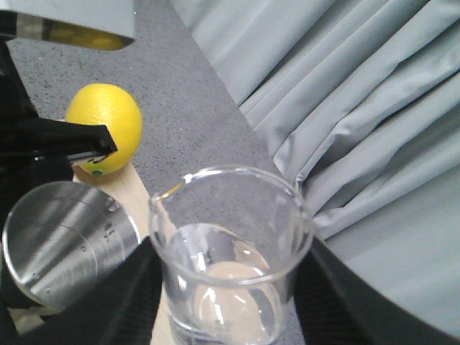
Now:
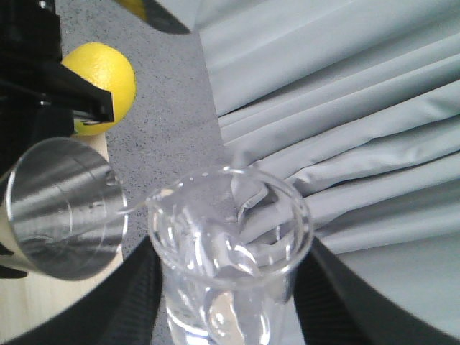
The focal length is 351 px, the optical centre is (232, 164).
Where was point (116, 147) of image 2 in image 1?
[148, 172]
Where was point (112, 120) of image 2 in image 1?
[116, 149]
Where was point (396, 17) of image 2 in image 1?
out of view
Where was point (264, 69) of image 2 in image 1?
[264, 41]
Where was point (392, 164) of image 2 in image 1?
[428, 81]
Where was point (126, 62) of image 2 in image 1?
[122, 92]
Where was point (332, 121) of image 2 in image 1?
[351, 64]
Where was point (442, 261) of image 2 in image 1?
out of view
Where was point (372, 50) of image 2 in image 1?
out of view
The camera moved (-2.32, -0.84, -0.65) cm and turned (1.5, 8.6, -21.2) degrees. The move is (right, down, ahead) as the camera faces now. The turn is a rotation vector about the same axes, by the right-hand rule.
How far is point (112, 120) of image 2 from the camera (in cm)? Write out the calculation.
Match in image 1: (116, 149)
Lens distortion: small
Corrected for the turn = (116, 149) rotated by (-1.5, -8.6, 21.2) degrees = (68, 104)
Parallax in x = 68 - 112 = -44 px
Pixels from centre = 68 - 232 = -164 px
Depth = (focal length * move right - pixels from centre * move ahead) / parallax = (351 * (-2.32) - (-164) * (-0.65)) / (-44) = (-814.32 - 106.6) / (-44) = -920.92 / (-44) = 20.9 cm
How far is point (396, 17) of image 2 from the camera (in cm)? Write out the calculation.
Match in image 1: out of view, so can't triangulate
Depth by eye: about 56.1 cm
